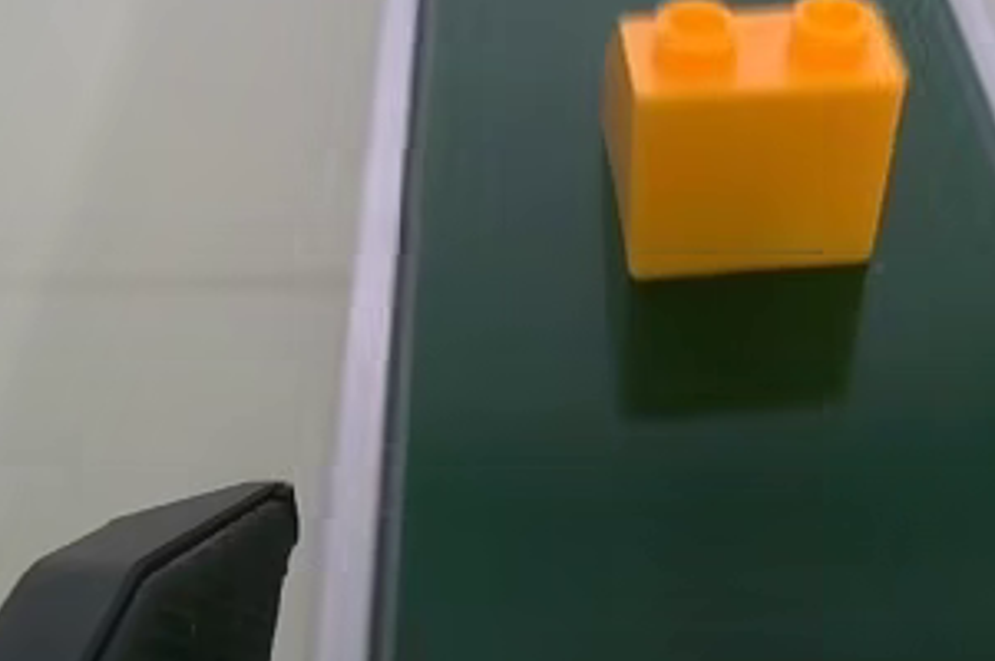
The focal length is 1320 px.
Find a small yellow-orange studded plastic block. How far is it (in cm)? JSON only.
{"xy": [752, 127], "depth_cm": 14.2}
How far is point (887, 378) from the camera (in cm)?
14.8
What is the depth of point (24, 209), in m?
0.279
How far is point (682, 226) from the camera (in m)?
0.151
